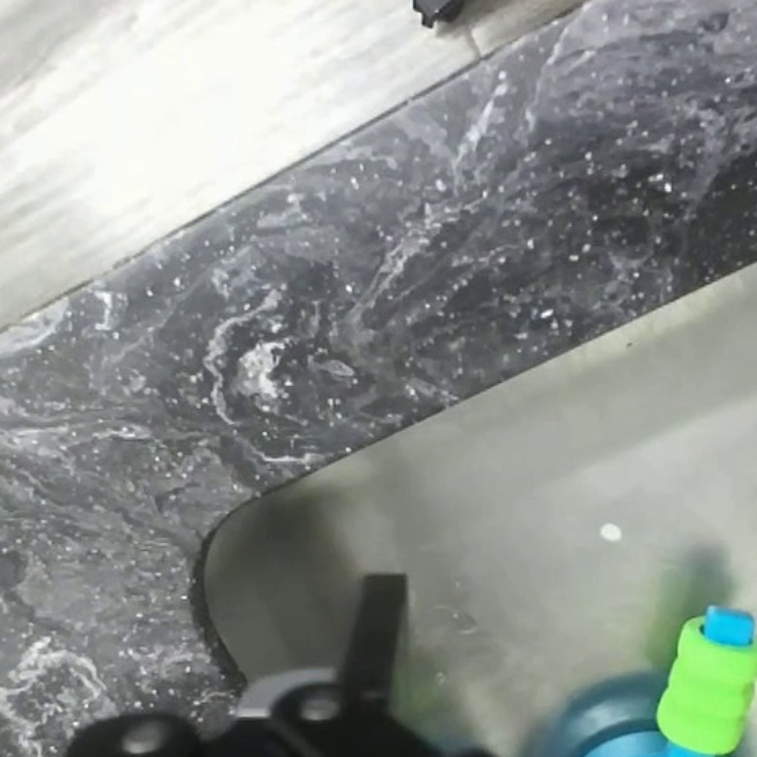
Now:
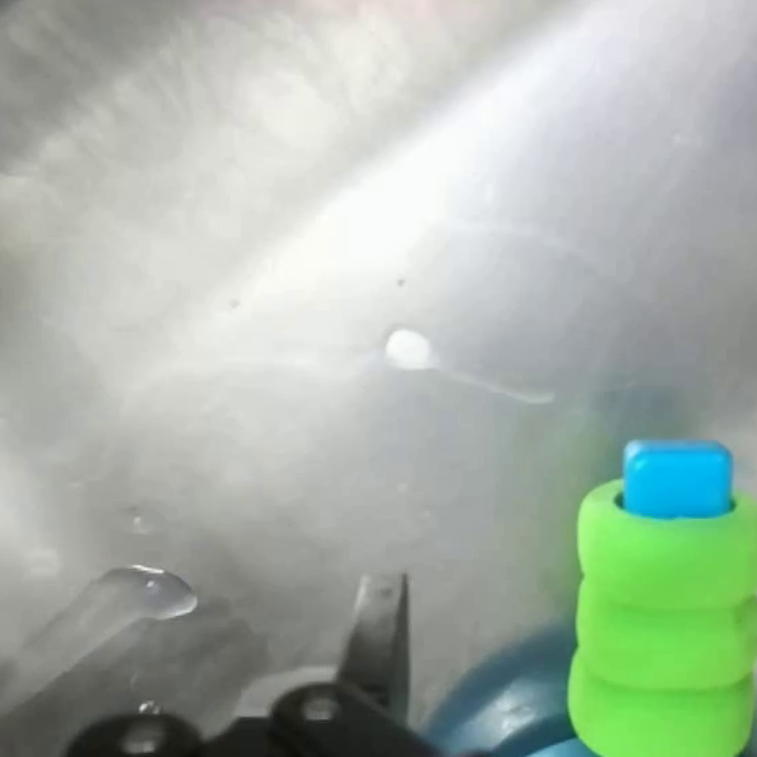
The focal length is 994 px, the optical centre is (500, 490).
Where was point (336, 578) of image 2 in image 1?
[551, 629]
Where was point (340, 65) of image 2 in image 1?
[612, 409]
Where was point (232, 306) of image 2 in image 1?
[533, 499]
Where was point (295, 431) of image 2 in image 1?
[547, 559]
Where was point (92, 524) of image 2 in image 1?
[436, 583]
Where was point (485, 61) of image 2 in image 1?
[677, 420]
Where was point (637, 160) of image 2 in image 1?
[736, 473]
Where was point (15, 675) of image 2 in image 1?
hidden
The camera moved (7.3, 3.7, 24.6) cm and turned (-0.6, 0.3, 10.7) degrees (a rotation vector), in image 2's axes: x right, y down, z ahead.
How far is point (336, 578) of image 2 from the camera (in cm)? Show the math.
Same point in image 1: (551, 629)
Lens distortion: small
With the camera's turn undone = (551, 629) rotated by (0.6, -0.3, -10.7) degrees = (570, 607)
Parallax in x = 570 - 336 = 234 px
Pixels from centre = 570 - 500 = 70 px
Depth = (focal length * move right - pixels from centre * move ahead) / parallax = (994 * 7.3 - 70 * 24.6) / 234 = (7256.2 - 1722) / 234 = 5534.2 / 234 = 23.7 cm
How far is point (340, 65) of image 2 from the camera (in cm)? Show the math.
Same point in image 1: (612, 409)
Lens distortion: small
With the camera's turn undone = (612, 409) rotated by (0.6, -0.3, -10.7) degrees = (589, 380)
Parallax in y = 380 - 65 = 315 px
Pixels from centre = 380 - 490 = -110 px
Depth = (focal length * move down - pixels from centre * move ahead) / parallax = (994 * 3.7 - (-110) * 24.6) / 315 = (3677.8 - (-2706)) / 315 = 6383.8 / 315 = 20.3 cm
